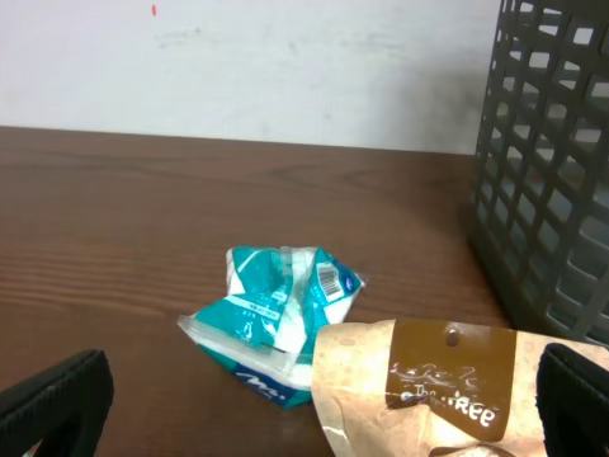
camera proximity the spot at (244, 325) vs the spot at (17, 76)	The spot at (244, 325).
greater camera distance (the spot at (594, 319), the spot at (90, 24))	The spot at (90, 24).
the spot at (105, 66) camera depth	56.9 cm.
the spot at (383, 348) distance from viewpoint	23.3 cm.
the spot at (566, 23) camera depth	23.4 cm.
